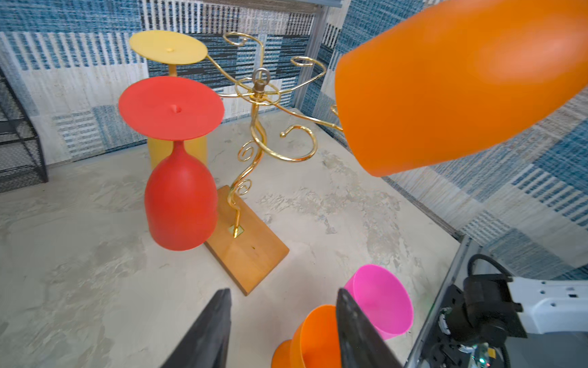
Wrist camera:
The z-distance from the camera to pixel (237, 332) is 15 in.
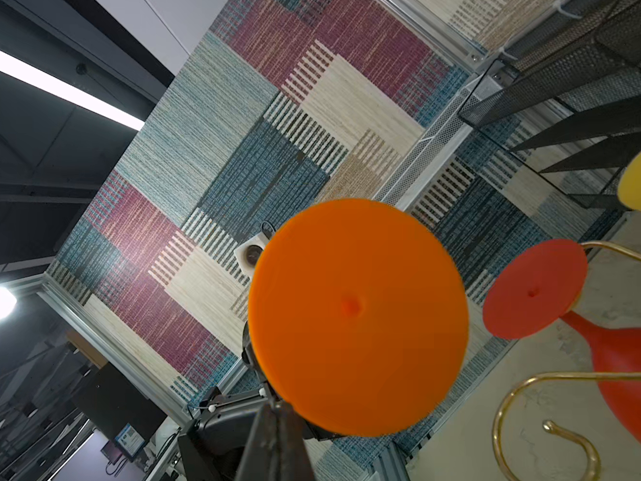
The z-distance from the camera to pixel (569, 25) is 20 in.
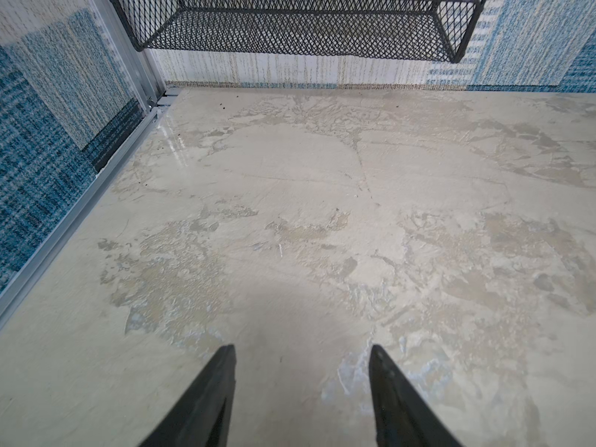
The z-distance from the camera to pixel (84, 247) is 8 in.
